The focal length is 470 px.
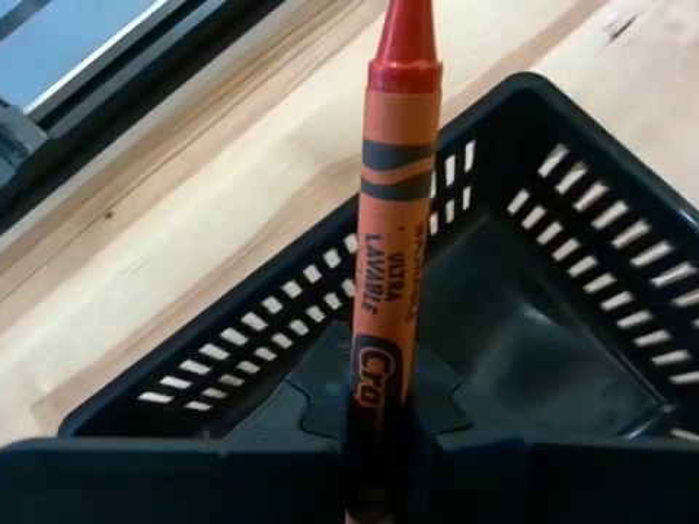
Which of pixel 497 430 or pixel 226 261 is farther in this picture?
pixel 226 261

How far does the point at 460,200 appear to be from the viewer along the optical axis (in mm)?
153

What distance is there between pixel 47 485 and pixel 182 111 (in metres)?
0.19

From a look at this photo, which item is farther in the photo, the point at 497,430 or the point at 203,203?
the point at 203,203

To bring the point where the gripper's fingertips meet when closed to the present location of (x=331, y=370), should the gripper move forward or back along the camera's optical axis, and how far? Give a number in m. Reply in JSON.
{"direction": "back", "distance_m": 0.032}

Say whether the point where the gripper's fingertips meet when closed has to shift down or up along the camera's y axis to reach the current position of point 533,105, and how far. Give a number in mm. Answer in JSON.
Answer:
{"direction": "up", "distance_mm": 60}

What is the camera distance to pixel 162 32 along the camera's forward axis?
0.623 ft

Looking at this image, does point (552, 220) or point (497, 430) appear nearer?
point (497, 430)

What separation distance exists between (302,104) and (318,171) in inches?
1.21

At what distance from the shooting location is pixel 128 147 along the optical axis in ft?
0.64

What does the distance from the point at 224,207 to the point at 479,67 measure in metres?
0.11

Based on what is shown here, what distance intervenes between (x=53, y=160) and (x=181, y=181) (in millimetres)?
53

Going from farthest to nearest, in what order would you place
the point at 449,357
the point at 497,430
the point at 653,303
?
the point at 449,357 → the point at 653,303 → the point at 497,430

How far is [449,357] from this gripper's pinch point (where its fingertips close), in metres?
0.06

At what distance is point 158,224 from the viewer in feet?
0.60

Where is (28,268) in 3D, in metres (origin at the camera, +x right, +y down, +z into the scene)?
(-0.133, 0.003, 0.185)

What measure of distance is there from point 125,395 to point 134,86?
13.2 centimetres

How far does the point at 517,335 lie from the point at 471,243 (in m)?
0.03

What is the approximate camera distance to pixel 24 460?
0.03 metres

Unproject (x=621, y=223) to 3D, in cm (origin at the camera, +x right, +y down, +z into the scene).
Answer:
(7.0, -1.0, 12.6)

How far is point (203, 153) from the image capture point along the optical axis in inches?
7.49

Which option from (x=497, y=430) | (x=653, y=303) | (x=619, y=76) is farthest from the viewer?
(x=619, y=76)

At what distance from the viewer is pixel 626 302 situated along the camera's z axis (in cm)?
14.3

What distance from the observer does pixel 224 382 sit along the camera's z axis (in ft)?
0.48

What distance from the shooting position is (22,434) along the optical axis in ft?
0.55

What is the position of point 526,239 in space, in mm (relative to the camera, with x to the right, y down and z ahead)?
(59, -8, 162)

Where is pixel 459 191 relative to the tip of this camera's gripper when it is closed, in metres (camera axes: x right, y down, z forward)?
(0.031, -0.041, 0.036)
